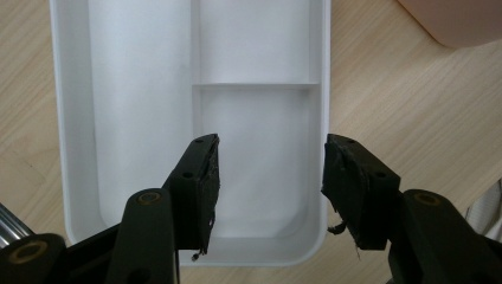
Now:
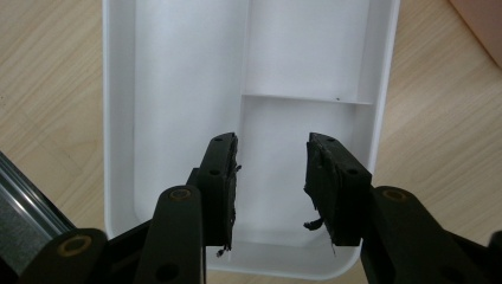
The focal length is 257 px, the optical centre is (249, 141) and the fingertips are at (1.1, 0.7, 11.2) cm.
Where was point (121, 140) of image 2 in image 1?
[80, 143]
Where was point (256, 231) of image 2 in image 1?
[226, 226]
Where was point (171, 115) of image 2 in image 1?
[130, 115]
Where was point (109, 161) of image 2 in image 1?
[66, 165]
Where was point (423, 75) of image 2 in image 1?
[369, 55]
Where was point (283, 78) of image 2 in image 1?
[235, 66]
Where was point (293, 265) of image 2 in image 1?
[263, 255]
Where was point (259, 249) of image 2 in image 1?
[231, 243]
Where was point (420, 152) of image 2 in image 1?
[378, 129]
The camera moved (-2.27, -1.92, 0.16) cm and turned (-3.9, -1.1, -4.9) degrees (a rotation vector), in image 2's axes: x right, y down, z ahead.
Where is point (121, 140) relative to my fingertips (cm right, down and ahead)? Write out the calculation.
Same point in image 1: (80, 143)
Lens distortion: small
With the camera's turn undone = (80, 143) rotated by (3.9, 1.1, 4.9) degrees = (88, 111)
Parallax in x = 88 - 121 = -33 px
Pixels from centre = 88 - 249 = -161 px
Depth = (focal length · move right - pixels from centre · move ahead) / parallax = (257 · (-2.27) - (-161) · 0.16) / (-33) = (-583.39 - (-25.76)) / (-33) = -557.63 / (-33) = 16.9 cm
Right of the camera = (x - centre x) · depth / focal length = (121 - 249) · 16.9 / 257 = -8.4 cm
Down from the camera = (y - centre y) · depth / focal length = (140 - 141) · 16.9 / 257 = -0.1 cm
Offset = (right, down, depth) - fingertips = (-8.4, -0.1, 16.9) - (1.1, 0.7, 11.2) = (-9.5, -0.8, 5.7) cm
Would closing now pinch that exact spot? no
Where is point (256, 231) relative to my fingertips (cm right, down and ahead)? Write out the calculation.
Same point in image 1: (226, 226)
Lens distortion: small
With the camera's turn undone = (226, 226) rotated by (3.9, 1.1, 4.9) degrees = (225, 205)
Parallax in x = 225 - 256 = -31 px
Pixels from centre = 225 - 249 = -24 px
Depth = (focal length · move right - pixels from centre · move ahead) / parallax = (257 · (-2.27) - (-24) · 0.16) / (-31) = (-583.39 - (-3.84)) / (-31) = -579.55 / (-31) = 18.7 cm
Right of the camera = (x - centre x) · depth / focal length = (256 - 249) · 18.7 / 257 = 0.5 cm
Down from the camera = (y - centre y) · depth / focal length = (231 - 141) · 18.7 / 257 = 6.5 cm
Offset = (right, down, depth) - fingertips = (0.5, 6.5, 18.7) - (1.1, 0.7, 11.2) = (-0.6, 5.8, 7.5) cm
Would closing now pinch that exact spot? no
